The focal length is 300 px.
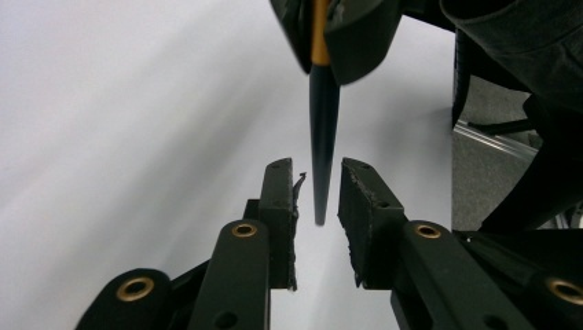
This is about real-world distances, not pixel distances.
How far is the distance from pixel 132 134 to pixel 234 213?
0.327 feet

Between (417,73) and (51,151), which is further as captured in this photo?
(417,73)

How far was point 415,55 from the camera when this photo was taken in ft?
1.17

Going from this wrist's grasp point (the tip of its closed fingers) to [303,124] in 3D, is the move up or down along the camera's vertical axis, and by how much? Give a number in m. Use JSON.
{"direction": "up", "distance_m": 0.043}

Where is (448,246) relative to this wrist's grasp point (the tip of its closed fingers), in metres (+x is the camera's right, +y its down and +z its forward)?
(0.021, 0.008, -0.056)

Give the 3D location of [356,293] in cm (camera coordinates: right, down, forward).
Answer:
(4.1, 8.1, 18.7)

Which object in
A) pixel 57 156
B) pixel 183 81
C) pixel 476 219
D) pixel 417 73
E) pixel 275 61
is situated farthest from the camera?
pixel 476 219

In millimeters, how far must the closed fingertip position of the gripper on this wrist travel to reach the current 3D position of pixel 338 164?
134

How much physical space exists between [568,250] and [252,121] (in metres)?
0.37

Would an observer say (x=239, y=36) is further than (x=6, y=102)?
Yes

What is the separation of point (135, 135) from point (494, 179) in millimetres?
1302

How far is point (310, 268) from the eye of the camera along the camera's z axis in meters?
0.19

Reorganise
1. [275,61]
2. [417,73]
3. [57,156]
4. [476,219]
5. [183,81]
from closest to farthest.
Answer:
[57,156]
[183,81]
[275,61]
[417,73]
[476,219]

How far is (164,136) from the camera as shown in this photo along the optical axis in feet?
0.74

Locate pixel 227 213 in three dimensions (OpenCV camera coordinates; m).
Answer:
(-0.043, 0.033, 0.201)

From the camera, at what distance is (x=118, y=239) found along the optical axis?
0.585ft

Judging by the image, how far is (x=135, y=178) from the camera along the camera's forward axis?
0.664 ft

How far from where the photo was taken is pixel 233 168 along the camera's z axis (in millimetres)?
221

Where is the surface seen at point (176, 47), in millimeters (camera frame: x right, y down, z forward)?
(-111, -113, 286)

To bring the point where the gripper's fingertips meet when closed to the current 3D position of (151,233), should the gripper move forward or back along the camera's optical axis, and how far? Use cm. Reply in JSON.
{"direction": "forward", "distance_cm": 7.1}

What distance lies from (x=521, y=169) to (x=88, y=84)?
1.46m

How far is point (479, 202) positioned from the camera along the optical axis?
107.8cm

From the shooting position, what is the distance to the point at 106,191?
0.19 metres

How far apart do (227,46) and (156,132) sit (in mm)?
127

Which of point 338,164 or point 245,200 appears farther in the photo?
point 338,164

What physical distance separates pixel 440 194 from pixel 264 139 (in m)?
0.15

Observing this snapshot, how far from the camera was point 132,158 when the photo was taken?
211 millimetres
